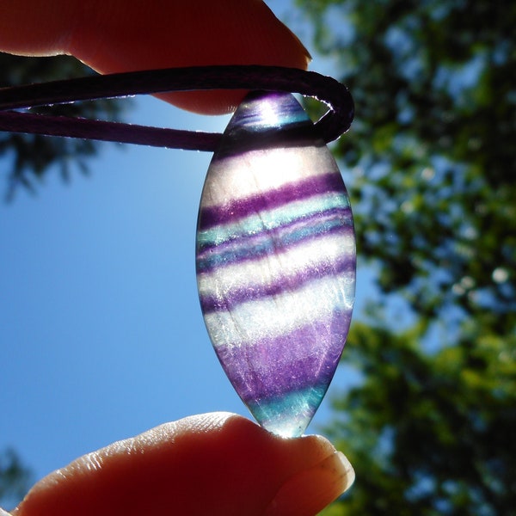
What distance is the purple banded stone near (276, 260) from the camera at? [cm] Format: JSON
Answer:
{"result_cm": 10.5}
Length of the purple banded stone near (276, 260) (longest side)? [cm] Format: JSON
Answer:
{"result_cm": 4.2}
The purple banded stone near (276, 260) less wide than 3 centimeters? Format: JSON
Answer:
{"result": true}
